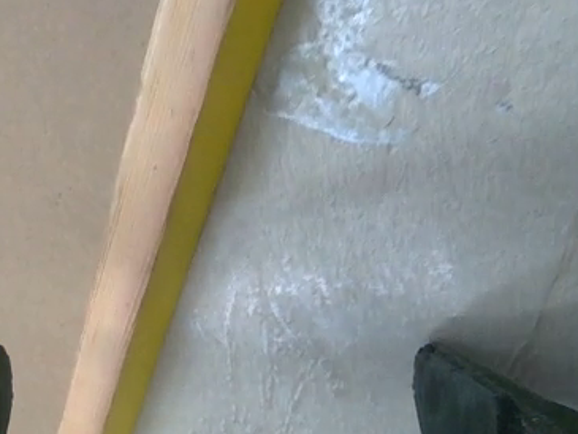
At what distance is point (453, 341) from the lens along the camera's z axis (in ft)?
0.486

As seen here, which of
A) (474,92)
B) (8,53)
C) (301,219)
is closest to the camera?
(474,92)

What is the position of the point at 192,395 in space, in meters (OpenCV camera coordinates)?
(-0.028, 0.051, 0.191)

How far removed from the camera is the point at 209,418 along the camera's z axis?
19.1 centimetres

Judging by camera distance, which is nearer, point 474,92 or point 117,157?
point 474,92

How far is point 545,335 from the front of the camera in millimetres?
139

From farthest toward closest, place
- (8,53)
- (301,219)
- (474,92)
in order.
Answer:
1. (8,53)
2. (301,219)
3. (474,92)

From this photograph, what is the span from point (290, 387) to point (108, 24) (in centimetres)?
9.8

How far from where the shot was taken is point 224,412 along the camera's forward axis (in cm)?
18.7

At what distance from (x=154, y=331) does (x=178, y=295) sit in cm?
1.2

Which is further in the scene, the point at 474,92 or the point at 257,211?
the point at 257,211

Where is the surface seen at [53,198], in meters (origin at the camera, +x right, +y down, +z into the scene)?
(-0.065, -0.005, 0.186)

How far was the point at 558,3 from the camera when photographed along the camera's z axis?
0.118 metres

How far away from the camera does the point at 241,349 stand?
0.176 m

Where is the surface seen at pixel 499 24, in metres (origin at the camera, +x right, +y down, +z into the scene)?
(0.035, -0.032, 0.123)

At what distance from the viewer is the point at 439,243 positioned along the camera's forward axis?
142mm

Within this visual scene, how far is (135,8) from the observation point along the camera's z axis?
0.502 ft

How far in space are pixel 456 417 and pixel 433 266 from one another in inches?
1.26

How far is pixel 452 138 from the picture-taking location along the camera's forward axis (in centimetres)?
13.3

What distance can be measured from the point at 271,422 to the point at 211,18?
105 mm
